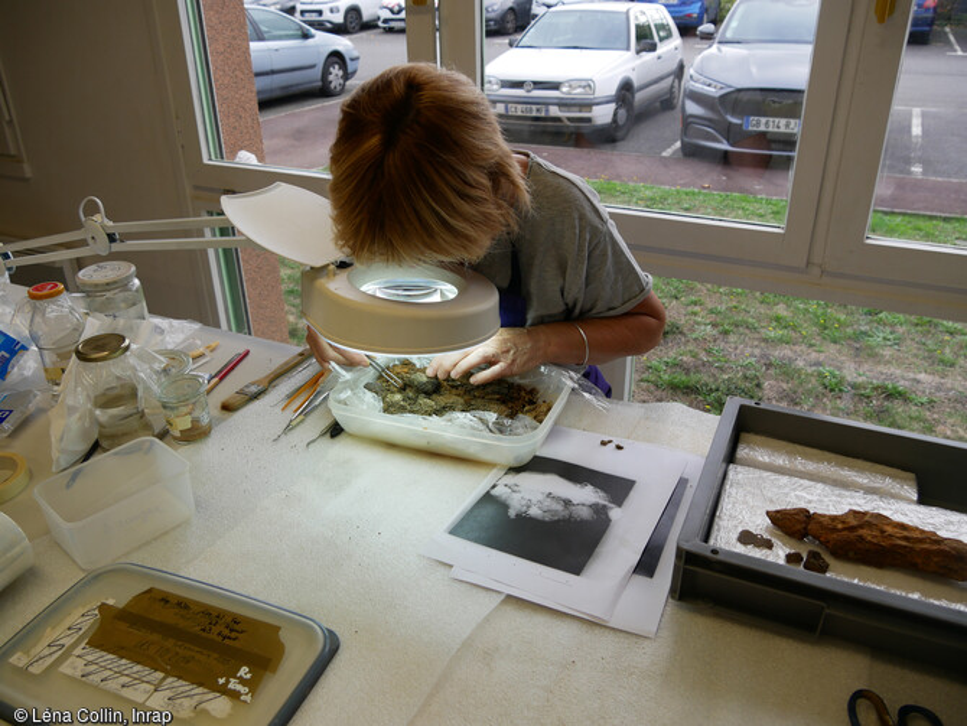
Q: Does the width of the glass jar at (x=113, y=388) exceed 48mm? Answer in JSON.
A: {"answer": true}
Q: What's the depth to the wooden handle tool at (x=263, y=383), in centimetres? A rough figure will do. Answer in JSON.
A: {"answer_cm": 143}
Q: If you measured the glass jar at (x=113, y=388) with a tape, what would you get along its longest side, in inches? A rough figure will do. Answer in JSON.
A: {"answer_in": 6}
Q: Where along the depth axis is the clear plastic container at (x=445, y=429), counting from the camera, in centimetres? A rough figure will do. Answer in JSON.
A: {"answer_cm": 125}
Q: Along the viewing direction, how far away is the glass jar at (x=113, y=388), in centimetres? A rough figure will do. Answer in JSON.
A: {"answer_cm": 129}
